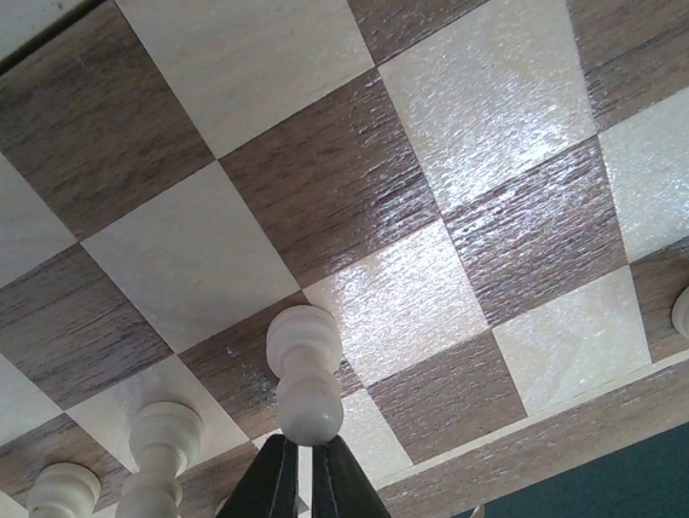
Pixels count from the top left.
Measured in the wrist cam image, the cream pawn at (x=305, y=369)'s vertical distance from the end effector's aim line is 0.02 m up.
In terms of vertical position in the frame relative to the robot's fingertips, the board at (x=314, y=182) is further up.
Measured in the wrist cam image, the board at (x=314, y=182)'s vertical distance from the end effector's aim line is 0.05 m up.
